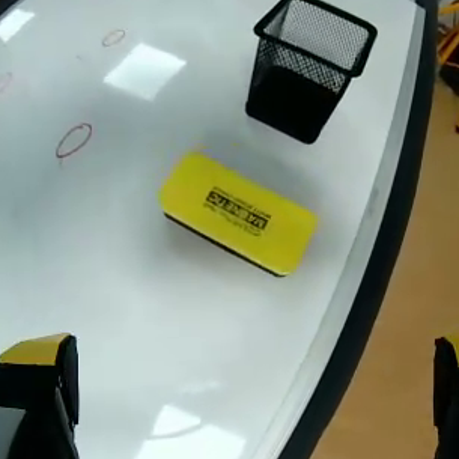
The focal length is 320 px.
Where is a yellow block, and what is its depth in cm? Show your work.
Location: (250, 220)
Edges: (169, 177), (304, 249)
Span in pixels = sqrt((304 - 169)^2 + (249 - 177)^2) = 153 px
Physical span: about 10.9 cm
Distance = focal length * physical span / span in pixels = 320 * 10.9 / 153 = 22.8 cm
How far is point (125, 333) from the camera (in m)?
0.204
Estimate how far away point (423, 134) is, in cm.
31.5
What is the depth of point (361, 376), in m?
0.934
